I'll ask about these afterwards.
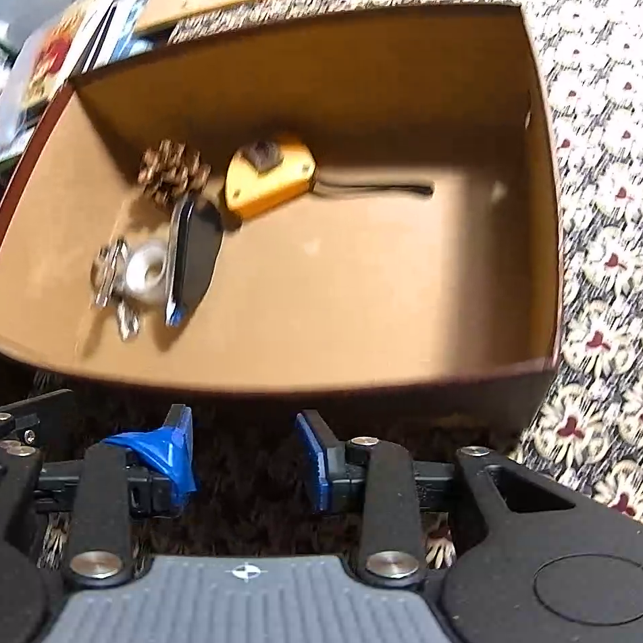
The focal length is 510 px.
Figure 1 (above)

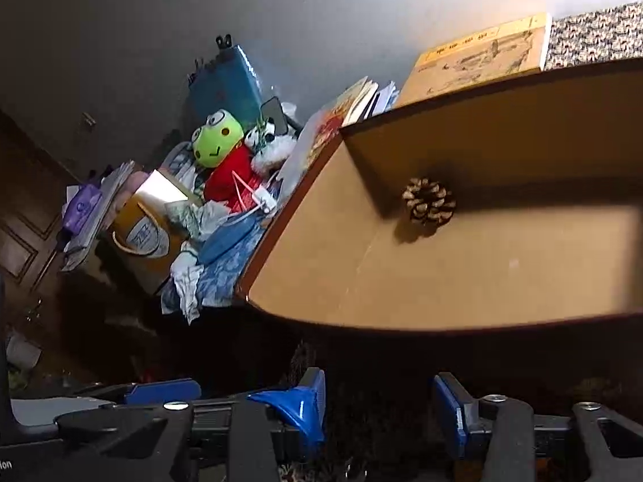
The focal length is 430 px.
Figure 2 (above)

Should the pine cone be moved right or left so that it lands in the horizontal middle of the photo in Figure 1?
right
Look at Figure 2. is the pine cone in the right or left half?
right
